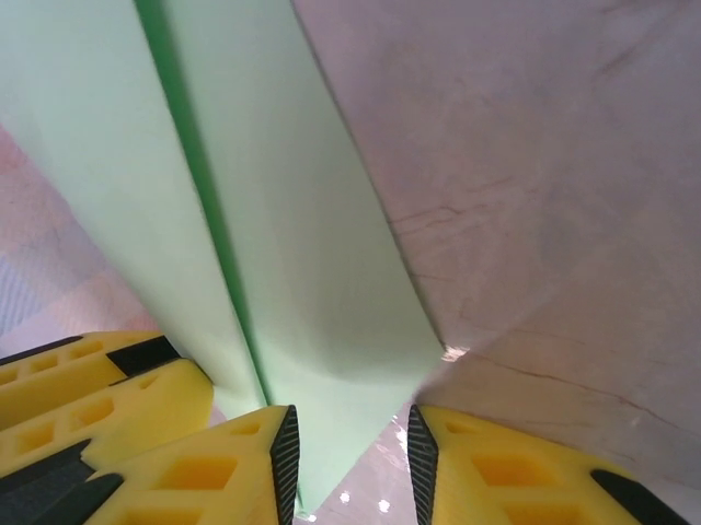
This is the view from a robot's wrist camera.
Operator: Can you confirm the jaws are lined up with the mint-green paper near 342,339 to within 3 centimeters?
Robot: Yes
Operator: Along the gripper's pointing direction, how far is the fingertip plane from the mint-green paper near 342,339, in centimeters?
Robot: 0.7 centimeters
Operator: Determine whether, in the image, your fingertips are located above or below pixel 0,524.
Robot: Above
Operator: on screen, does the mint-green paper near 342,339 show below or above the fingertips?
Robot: Above
